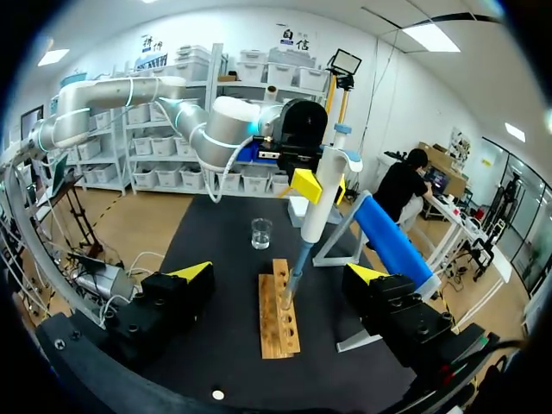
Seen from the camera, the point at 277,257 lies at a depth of 56 centimeters.
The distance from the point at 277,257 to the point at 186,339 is 37 centimeters.
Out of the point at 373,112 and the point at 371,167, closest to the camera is the point at 373,112.
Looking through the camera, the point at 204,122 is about 41 centimeters away.
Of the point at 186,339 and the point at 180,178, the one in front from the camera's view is the point at 186,339.
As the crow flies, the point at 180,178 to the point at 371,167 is 284 centimeters.
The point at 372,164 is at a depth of 264 centimeters.
